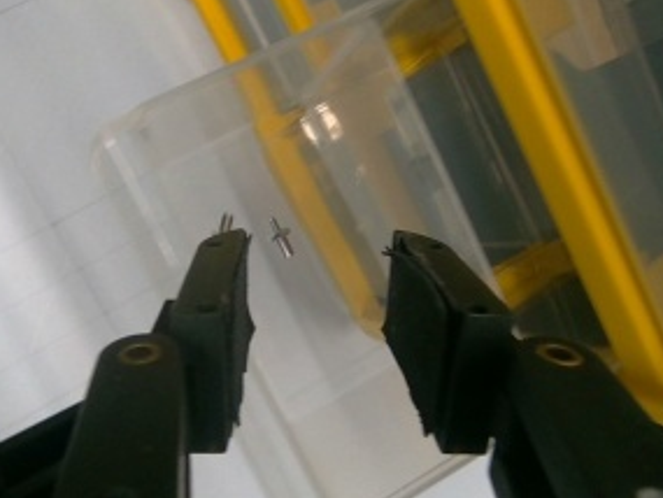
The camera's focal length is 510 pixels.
[request] The spot at (45,454) or the spot at (501,68), which one's closer?
Options: the spot at (45,454) | the spot at (501,68)
[reply] the spot at (45,454)
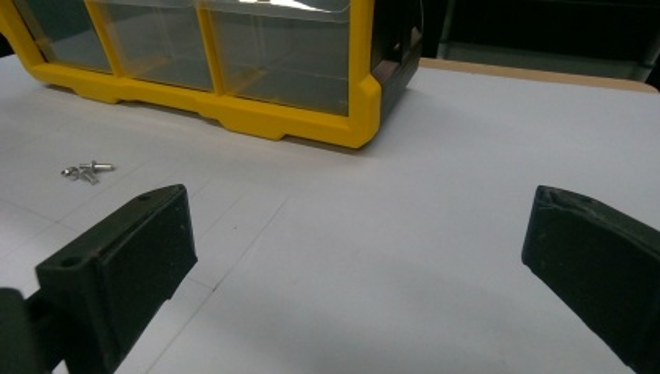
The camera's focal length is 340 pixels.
[request] The spot at (399,145) or the spot at (572,59), which one's closer?
Options: the spot at (572,59) | the spot at (399,145)
[reply] the spot at (399,145)
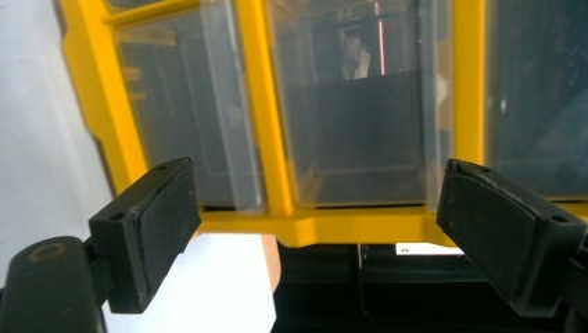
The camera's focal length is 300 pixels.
[request] The spot at (336,249) or the spot at (341,185), which one's closer?
Options: the spot at (341,185) | the spot at (336,249)
[reply] the spot at (341,185)
